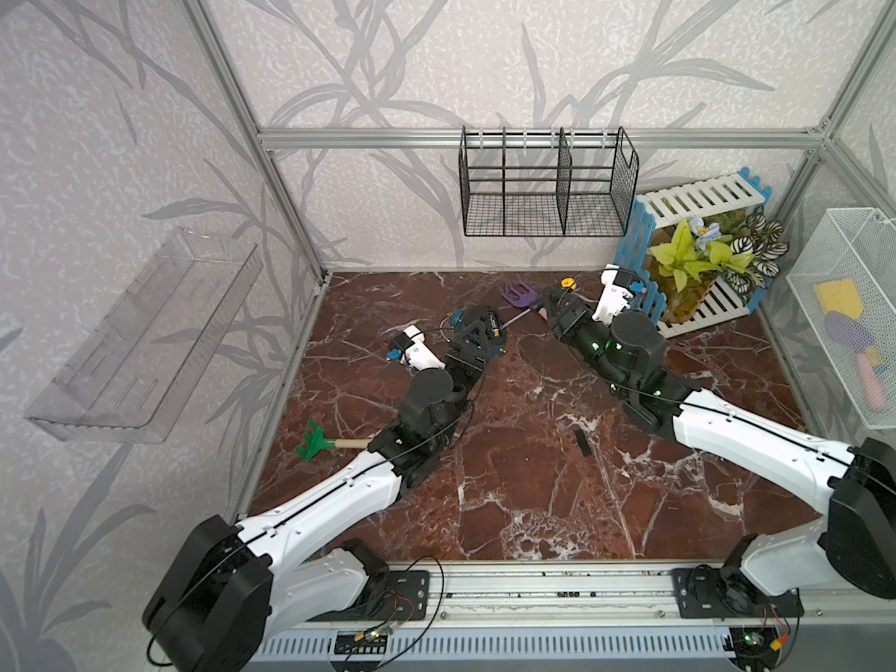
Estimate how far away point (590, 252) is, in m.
1.23
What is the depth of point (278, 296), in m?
1.08
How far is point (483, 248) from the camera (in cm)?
122.4
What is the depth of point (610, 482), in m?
0.87
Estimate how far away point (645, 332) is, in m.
0.58
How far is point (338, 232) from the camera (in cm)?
117.3
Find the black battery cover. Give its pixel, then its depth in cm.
(582, 443), 93.1 cm
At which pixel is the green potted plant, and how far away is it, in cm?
(738, 250), 89.9 cm
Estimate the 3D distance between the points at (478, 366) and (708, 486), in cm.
52.7
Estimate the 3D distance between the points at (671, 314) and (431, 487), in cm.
66.9
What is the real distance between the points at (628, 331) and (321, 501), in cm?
40.7
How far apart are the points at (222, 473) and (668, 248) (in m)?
0.98
